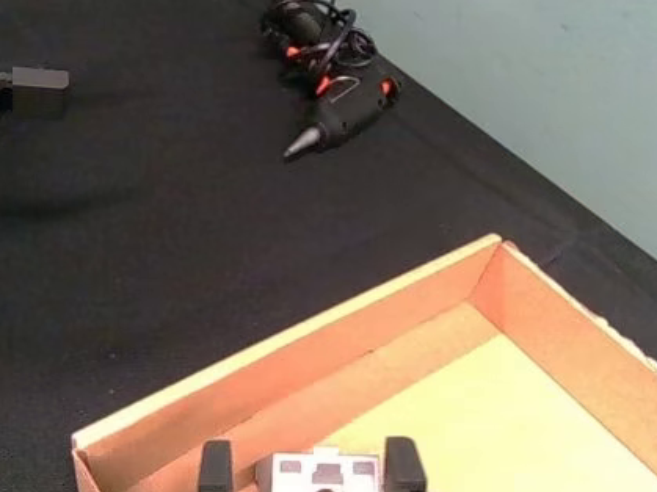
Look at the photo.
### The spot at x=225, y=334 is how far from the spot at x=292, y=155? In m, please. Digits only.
0.13

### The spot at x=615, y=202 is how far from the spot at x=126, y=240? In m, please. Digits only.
0.56

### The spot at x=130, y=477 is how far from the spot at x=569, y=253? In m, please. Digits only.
0.26

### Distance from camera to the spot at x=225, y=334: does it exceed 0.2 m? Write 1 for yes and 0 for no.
1

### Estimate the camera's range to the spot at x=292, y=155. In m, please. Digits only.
0.35

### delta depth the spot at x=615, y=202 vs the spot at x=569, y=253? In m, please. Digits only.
0.32

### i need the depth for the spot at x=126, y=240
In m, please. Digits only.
0.28

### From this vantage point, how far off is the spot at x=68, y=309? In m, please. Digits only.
0.25

